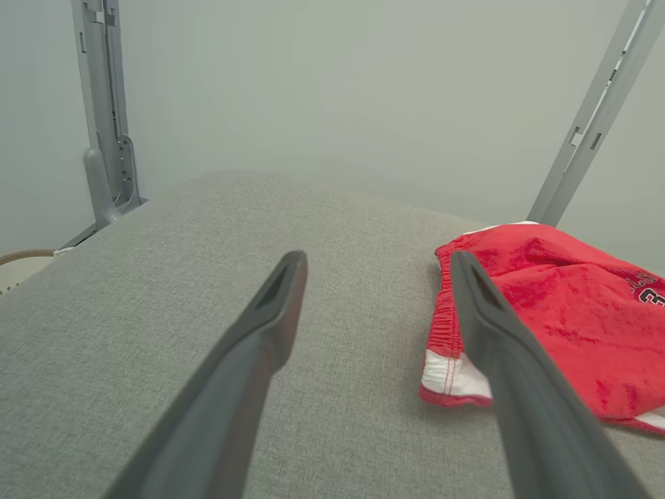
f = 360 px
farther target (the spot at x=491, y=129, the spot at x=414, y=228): The spot at x=491, y=129
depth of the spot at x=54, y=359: 24 cm
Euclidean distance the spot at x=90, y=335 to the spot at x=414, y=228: 34 cm
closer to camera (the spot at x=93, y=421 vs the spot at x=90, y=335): The spot at x=93, y=421
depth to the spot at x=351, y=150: 80 cm
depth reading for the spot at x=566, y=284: 29 cm
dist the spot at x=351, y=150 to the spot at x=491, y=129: 30 cm
